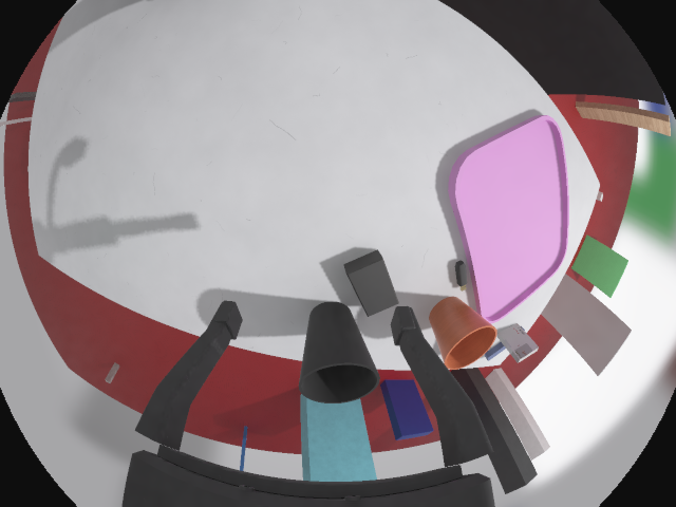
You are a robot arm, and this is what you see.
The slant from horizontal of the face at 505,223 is 0 degrees.
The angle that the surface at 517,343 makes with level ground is 90 degrees.
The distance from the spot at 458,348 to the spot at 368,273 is 0.20 m.
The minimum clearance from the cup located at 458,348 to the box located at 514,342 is 0.15 m.
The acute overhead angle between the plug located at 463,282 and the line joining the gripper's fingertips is 65 degrees.
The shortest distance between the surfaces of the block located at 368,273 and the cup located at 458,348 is 0.07 m.
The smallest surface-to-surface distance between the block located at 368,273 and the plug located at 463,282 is 0.09 m.
